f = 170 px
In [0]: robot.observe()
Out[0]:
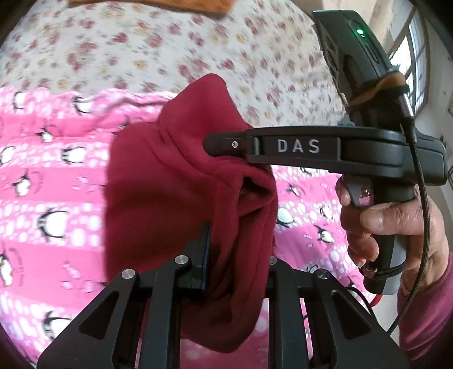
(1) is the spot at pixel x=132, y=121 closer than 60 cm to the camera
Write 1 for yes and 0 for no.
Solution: 1
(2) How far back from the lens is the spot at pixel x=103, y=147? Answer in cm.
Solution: 25.2 cm.
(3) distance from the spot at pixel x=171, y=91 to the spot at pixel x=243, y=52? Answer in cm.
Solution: 20.8 cm.
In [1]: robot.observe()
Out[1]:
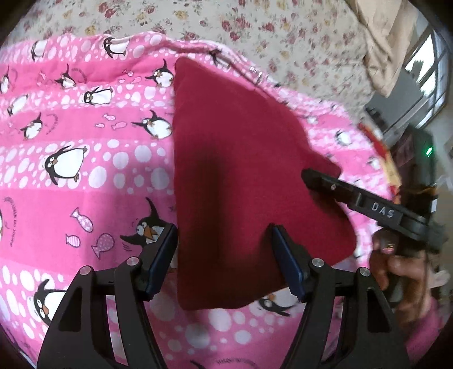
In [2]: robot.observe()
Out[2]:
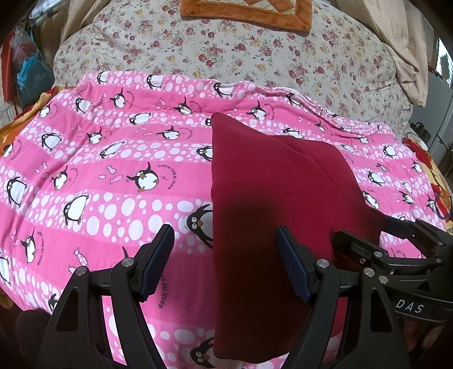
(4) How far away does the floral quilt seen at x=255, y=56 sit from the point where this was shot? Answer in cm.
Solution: 38.7 cm.
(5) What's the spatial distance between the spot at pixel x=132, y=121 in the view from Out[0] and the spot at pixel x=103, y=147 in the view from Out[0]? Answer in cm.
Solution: 7.4 cm.
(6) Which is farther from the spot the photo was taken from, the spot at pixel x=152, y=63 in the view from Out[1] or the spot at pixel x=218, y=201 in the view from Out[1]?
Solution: The spot at pixel x=152, y=63 in the view from Out[1].
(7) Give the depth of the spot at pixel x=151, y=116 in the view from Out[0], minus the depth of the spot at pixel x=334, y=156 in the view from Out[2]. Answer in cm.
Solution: 9.5 cm.
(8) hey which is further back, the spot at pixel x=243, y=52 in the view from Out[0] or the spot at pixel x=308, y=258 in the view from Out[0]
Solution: The spot at pixel x=243, y=52 in the view from Out[0].
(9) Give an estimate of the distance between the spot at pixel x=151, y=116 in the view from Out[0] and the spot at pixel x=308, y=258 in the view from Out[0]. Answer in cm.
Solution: 39.4 cm.
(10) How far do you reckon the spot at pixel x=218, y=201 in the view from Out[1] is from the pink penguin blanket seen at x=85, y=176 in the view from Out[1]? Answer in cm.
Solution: 12.5 cm.
